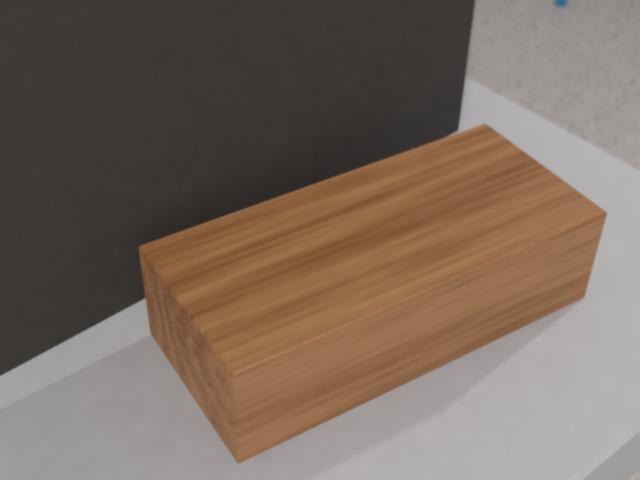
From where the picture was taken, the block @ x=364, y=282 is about 0.248 meters away.
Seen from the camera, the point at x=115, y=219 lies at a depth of 0.268 meters.
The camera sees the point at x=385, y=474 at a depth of 0.244 meters.
